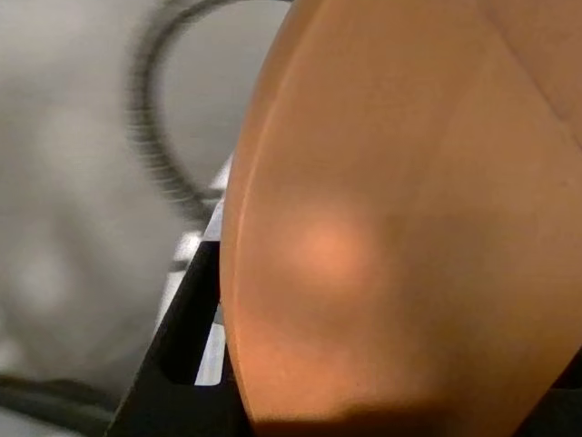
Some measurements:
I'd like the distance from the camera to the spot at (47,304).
28.9 inches
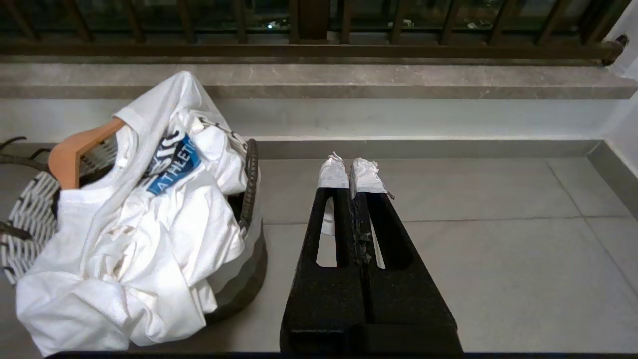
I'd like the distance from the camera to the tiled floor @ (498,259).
31.4 inches
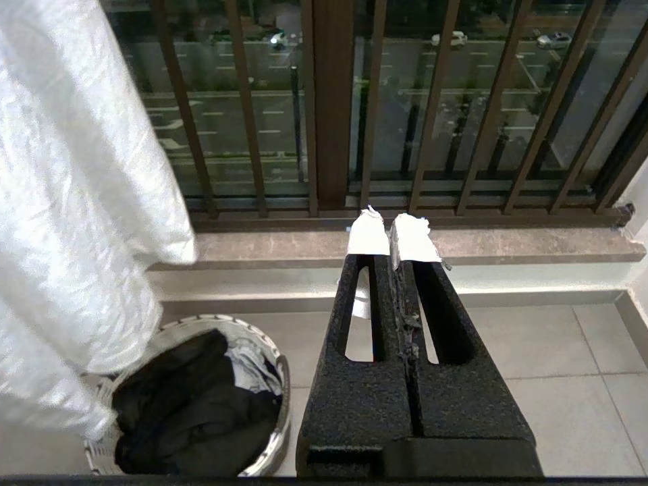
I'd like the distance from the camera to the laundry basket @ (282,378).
32.9 inches
